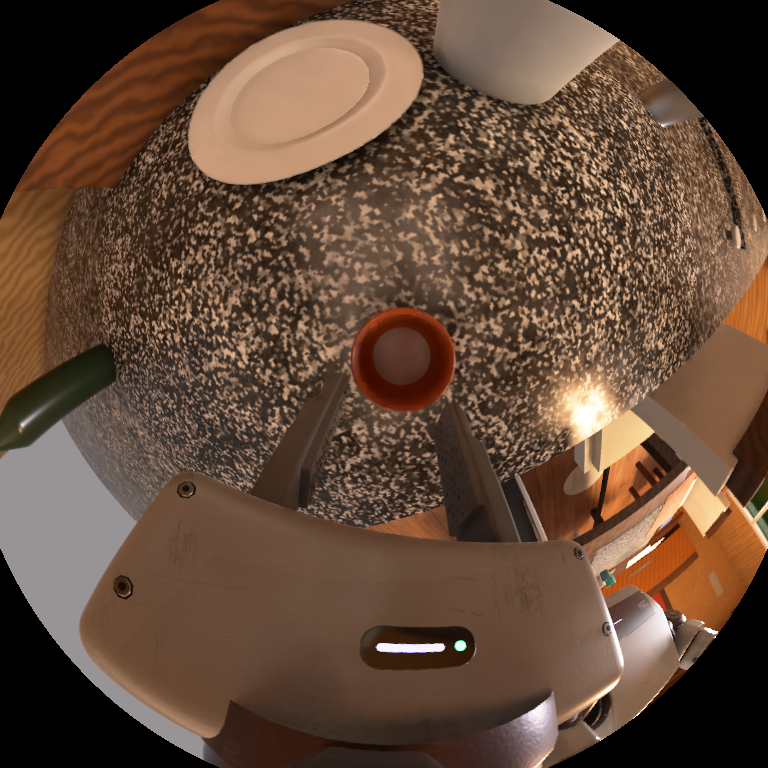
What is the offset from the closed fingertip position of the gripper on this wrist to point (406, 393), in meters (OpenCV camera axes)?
(0.009, -0.002, 0.016)

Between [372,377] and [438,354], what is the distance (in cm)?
4.5

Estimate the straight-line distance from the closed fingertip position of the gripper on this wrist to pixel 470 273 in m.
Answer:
0.116

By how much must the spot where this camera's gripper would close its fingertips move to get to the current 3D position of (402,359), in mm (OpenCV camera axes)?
(7, -26, 36)

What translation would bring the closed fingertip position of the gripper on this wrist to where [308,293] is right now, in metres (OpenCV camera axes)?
(-0.067, -0.081, 0.042)

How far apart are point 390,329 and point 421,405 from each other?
68 millimetres

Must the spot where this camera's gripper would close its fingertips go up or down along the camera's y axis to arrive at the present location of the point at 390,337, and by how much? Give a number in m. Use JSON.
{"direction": "up", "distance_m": 0.042}

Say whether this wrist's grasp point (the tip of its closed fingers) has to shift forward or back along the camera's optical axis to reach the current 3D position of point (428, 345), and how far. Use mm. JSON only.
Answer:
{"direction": "forward", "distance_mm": 33}

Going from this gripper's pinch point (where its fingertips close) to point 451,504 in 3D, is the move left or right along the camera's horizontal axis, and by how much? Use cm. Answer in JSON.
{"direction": "right", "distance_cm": 2.0}

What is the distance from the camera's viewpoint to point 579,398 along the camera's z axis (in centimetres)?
21.4

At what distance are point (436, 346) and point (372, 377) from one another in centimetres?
4.6

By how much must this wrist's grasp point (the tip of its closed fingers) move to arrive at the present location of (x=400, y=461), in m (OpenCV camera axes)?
(0.011, 0.073, 0.110)

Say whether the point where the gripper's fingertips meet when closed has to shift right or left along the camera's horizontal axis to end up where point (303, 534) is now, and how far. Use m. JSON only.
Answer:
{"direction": "left", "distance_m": 0.020}

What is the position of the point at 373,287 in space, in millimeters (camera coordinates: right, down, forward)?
(-8, -74, 184)

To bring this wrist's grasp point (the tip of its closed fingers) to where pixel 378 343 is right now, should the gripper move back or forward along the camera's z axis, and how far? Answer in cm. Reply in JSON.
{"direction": "forward", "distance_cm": 3.5}

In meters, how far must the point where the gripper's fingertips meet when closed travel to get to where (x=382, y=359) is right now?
0.046

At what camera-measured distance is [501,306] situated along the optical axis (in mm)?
183

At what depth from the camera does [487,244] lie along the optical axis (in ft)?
0.535

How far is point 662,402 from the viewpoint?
0.278 metres

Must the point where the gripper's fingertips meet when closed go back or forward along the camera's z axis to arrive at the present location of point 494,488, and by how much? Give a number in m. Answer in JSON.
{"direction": "back", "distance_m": 0.067}
